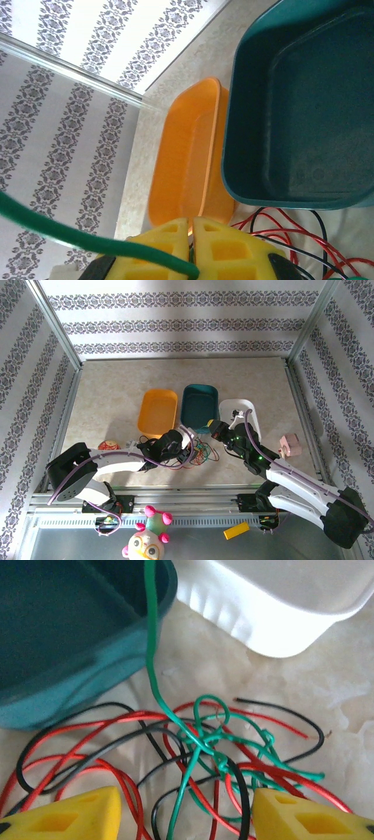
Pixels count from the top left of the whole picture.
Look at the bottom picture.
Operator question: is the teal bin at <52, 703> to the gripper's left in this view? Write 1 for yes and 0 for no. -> 1
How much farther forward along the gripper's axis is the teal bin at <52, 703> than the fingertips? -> 2.3in ahead.
